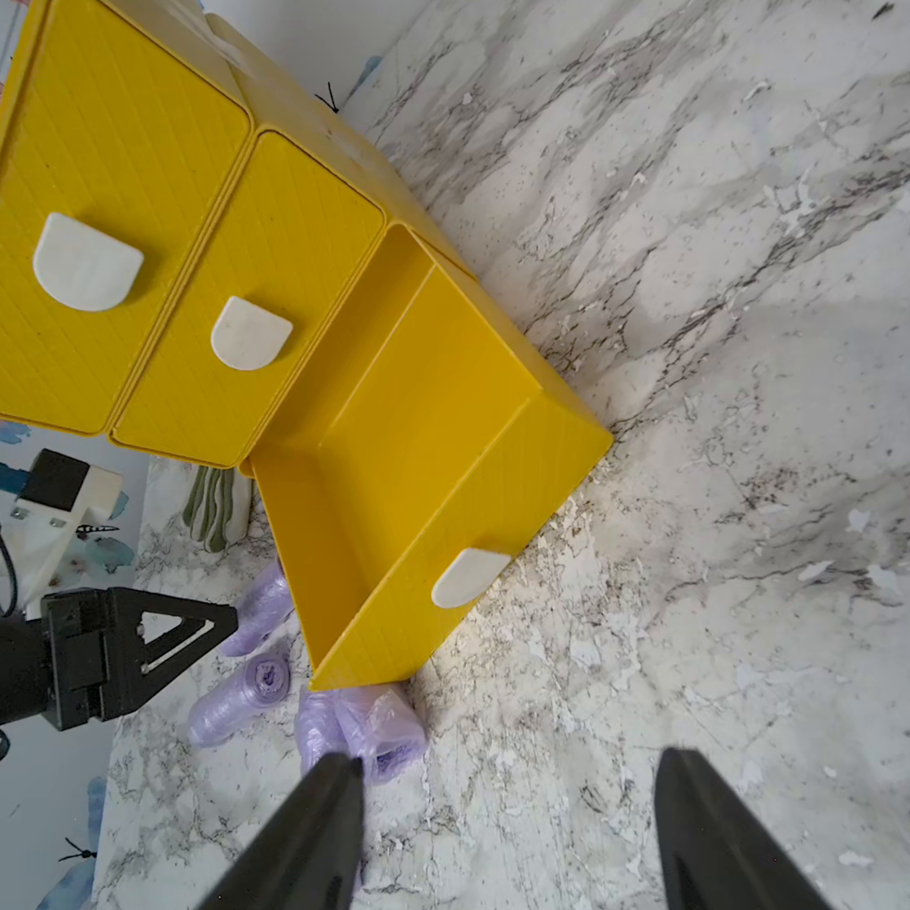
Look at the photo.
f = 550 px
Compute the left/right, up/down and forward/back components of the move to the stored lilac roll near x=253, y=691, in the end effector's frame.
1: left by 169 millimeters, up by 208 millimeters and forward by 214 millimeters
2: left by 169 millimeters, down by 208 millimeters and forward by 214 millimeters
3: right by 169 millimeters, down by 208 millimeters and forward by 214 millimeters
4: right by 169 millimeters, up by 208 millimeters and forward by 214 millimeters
2
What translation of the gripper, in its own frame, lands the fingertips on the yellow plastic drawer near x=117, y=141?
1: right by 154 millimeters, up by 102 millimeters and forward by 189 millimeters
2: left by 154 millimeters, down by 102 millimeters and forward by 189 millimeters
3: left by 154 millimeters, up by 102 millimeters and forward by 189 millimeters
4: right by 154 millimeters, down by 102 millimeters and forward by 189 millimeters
3
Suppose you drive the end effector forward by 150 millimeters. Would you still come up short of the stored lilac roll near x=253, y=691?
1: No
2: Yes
2
